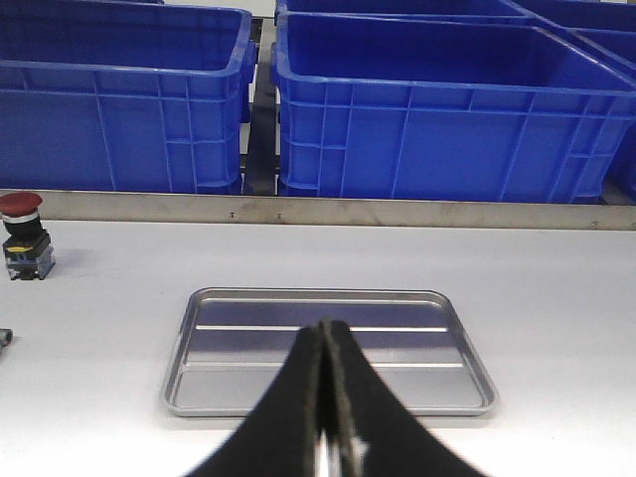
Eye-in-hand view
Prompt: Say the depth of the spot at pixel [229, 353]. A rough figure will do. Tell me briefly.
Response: Looking through the camera, the spot at pixel [229, 353] is about 385 mm away.

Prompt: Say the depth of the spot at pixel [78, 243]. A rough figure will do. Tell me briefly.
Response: Looking through the camera, the spot at pixel [78, 243] is about 529 mm away.

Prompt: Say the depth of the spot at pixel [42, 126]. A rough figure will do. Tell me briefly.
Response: Looking through the camera, the spot at pixel [42, 126] is about 530 mm away.

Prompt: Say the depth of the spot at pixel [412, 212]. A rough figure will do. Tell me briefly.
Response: Looking through the camera, the spot at pixel [412, 212] is about 604 mm away.

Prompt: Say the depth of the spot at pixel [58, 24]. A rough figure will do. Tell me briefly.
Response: Looking through the camera, the spot at pixel [58, 24] is about 751 mm away.

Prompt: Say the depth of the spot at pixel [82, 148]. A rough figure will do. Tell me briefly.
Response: Looking through the camera, the spot at pixel [82, 148] is about 547 mm away.

